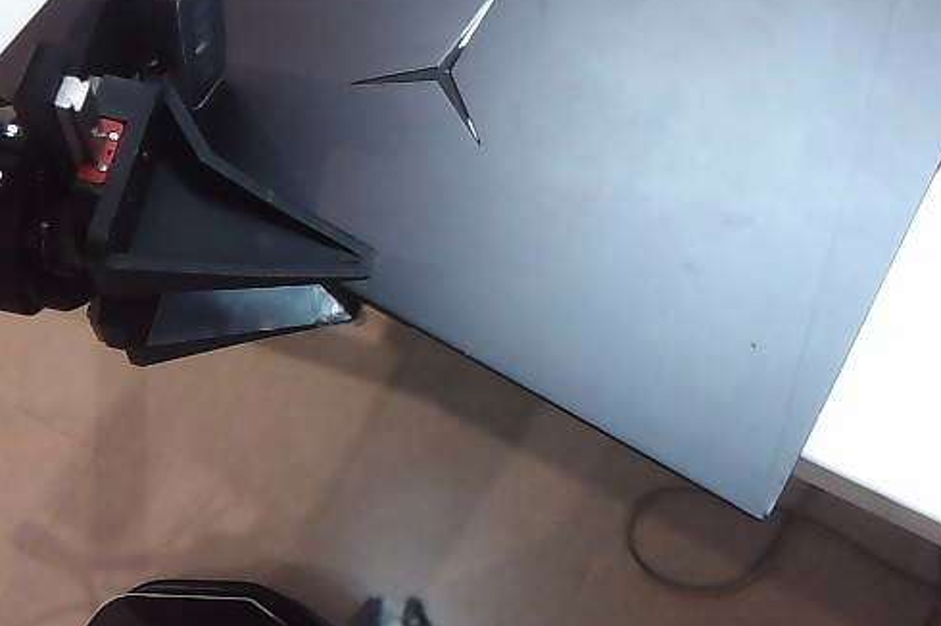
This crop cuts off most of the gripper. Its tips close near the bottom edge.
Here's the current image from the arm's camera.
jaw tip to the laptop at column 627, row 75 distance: 277 mm.
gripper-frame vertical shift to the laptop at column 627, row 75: Down 35 mm.
